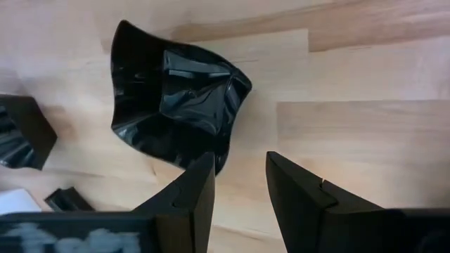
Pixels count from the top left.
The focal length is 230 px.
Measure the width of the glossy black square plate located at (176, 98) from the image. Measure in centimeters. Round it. About 8 cm, judging by the image.
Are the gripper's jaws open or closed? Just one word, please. Open
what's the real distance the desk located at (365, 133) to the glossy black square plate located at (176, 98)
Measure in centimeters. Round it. I get 12 cm.
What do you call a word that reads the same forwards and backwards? It's called a palindrome, and "level" is an example.
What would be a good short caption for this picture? Gripper above a shiny black dish
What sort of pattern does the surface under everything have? It has a pale wood grain with plank-like sections in slightly different shades.
